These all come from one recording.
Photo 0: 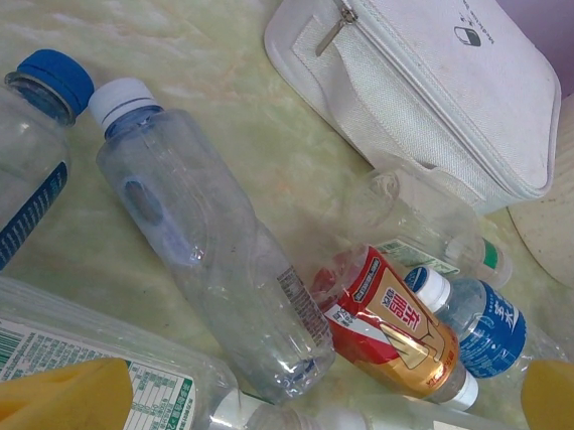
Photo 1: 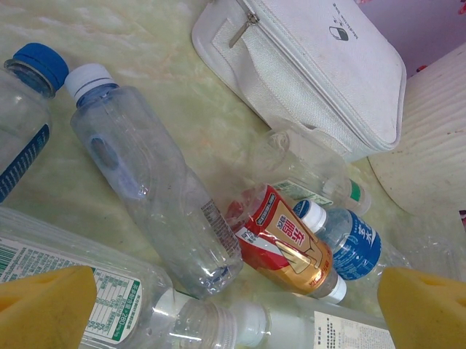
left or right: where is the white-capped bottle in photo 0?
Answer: left
